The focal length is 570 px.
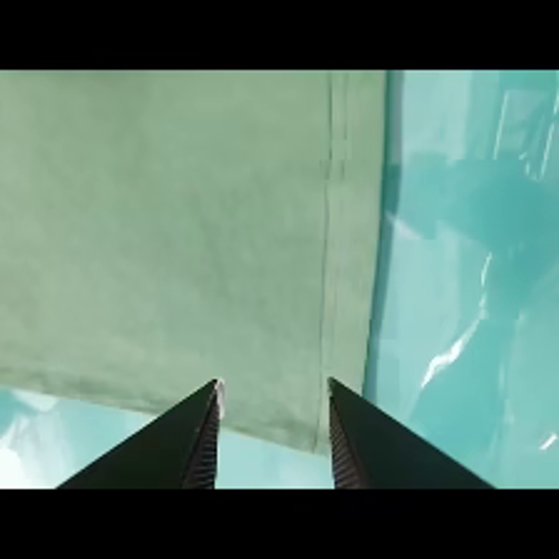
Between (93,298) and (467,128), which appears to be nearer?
(467,128)

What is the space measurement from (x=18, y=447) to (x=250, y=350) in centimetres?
20.7

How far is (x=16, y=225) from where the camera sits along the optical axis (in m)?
0.32

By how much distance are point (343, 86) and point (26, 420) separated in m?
0.30

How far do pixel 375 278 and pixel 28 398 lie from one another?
247 millimetres

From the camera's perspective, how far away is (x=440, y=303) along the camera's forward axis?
0.26 metres

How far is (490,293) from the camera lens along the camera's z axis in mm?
249

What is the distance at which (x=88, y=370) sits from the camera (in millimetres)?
353

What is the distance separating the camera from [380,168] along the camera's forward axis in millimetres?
243

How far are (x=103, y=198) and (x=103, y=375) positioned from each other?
113 millimetres

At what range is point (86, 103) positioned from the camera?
0.28 m

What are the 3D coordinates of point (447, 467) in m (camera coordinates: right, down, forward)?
(0.041, 0.031, 0.114)

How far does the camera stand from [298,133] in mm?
251

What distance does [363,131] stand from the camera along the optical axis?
240 millimetres

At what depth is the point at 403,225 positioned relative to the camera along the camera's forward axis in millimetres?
250

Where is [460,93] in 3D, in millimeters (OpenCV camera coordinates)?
(84, -84, 222)

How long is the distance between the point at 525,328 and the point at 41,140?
249mm

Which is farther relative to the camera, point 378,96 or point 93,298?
point 93,298

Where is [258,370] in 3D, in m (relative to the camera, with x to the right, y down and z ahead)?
(0.008, 0.032, 0.308)
